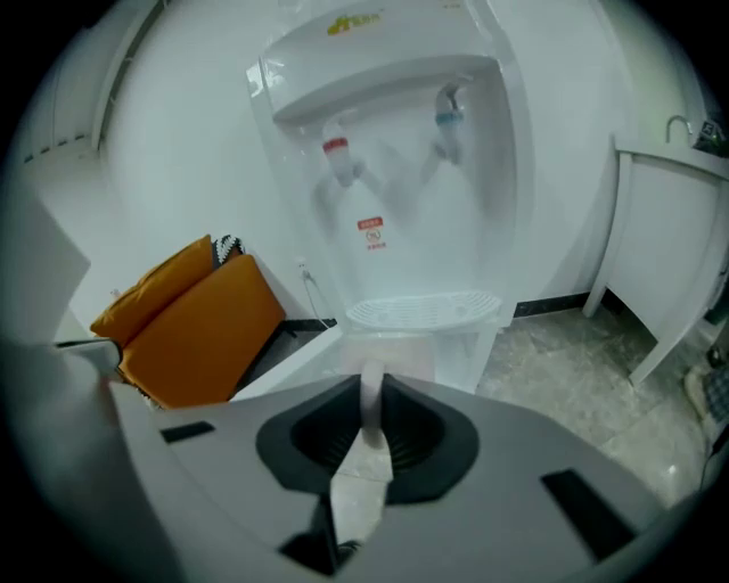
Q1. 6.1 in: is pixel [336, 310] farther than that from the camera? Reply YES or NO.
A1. YES.

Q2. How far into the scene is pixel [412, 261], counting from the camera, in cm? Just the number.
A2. 23.5

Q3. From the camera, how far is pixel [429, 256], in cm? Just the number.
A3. 22.5

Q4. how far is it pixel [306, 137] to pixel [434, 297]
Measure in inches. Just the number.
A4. 10.6

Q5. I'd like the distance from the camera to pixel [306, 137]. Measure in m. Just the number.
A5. 0.147

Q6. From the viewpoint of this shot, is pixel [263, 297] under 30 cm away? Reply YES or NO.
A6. NO.

